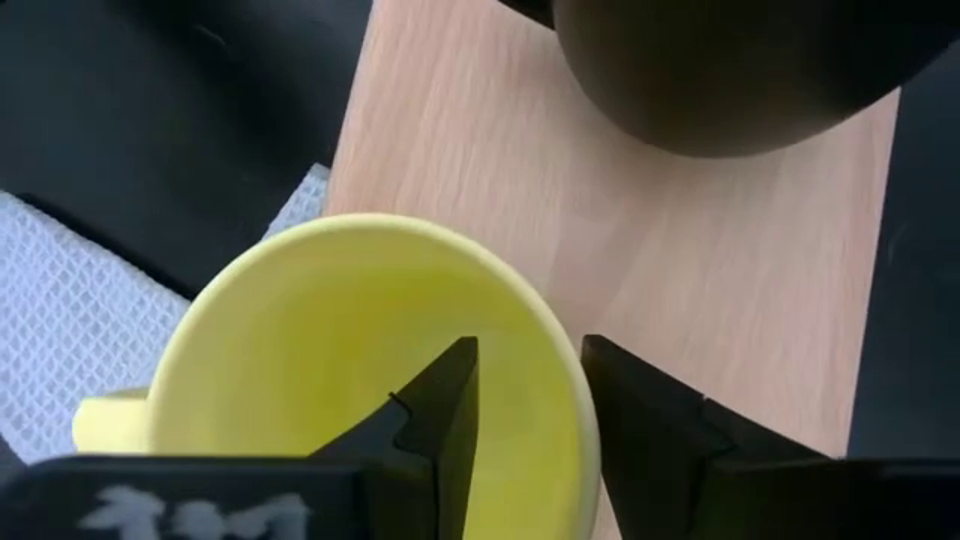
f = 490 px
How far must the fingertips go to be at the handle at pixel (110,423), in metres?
0.10
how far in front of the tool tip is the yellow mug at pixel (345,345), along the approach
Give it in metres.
0.02
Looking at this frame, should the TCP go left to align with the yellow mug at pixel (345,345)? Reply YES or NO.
YES
